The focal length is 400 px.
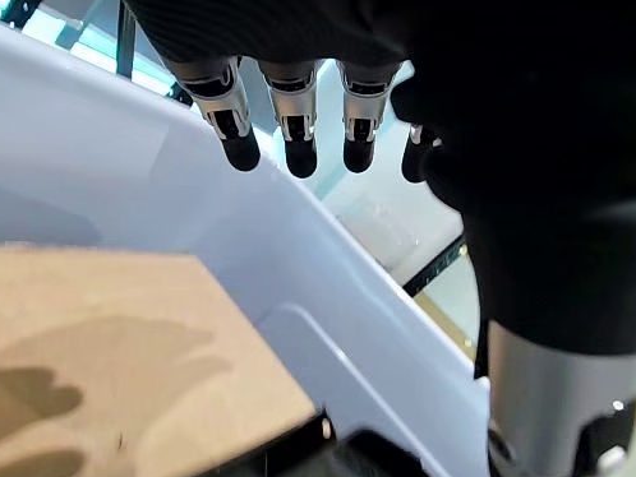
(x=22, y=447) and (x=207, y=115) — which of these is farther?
(x=207, y=115)

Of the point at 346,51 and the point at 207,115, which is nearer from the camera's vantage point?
the point at 346,51

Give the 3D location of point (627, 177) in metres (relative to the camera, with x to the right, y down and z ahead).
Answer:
(0.037, -0.007, 0.048)

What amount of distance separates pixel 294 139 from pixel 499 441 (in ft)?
0.480

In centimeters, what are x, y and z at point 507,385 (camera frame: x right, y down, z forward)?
(3.4, 2.7, 7.1)

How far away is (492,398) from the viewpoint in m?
0.077

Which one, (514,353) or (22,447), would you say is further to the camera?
(22,447)

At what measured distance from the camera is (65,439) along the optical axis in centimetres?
11.7

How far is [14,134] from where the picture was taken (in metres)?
0.189

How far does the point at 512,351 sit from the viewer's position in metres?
0.067

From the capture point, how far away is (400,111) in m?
0.066

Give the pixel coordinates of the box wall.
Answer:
(325, 299)

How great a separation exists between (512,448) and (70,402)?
129 millimetres

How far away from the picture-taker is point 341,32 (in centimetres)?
7.6

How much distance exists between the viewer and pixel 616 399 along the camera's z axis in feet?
0.206

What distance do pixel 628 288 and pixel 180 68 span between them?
11.0cm

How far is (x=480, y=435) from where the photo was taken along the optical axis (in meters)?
0.244
